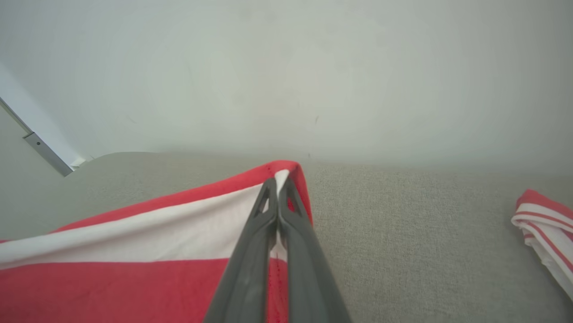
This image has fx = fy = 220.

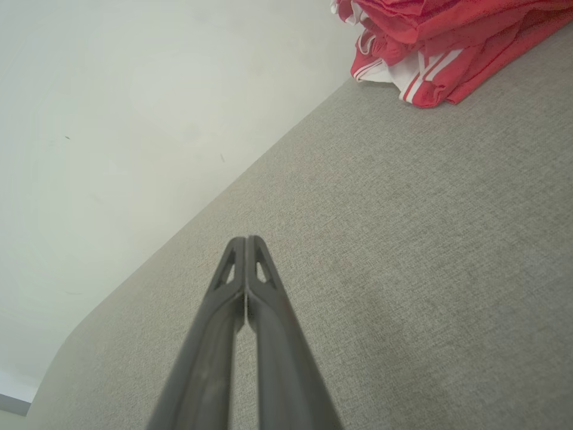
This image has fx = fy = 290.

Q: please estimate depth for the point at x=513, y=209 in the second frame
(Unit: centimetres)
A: 16.4 cm
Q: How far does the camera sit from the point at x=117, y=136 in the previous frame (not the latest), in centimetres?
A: 75.8 cm
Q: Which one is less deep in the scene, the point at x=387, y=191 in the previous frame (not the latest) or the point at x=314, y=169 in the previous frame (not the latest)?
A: the point at x=387, y=191 in the previous frame (not the latest)
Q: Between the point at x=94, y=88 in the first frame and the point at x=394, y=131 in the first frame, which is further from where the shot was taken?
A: the point at x=94, y=88 in the first frame
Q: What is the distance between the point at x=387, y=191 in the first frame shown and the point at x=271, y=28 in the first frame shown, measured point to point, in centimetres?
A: 32.9 cm
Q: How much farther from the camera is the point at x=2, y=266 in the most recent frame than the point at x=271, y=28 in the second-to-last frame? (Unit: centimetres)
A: 30.0 cm
